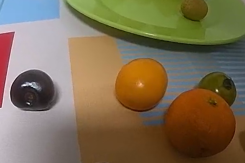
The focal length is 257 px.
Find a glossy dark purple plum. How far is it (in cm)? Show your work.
Location: (32, 90)
Edge pixels: (10, 90), (56, 90)
Span in pixels = 56 - 10 = 46 px
Real span ≈ 2.9 cm
Depth = focal length × real span / span in pixels = 257 × 2.9 / 46 = 16.2 cm
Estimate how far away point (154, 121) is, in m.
0.162
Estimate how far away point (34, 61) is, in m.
0.192
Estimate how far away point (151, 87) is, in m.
0.150
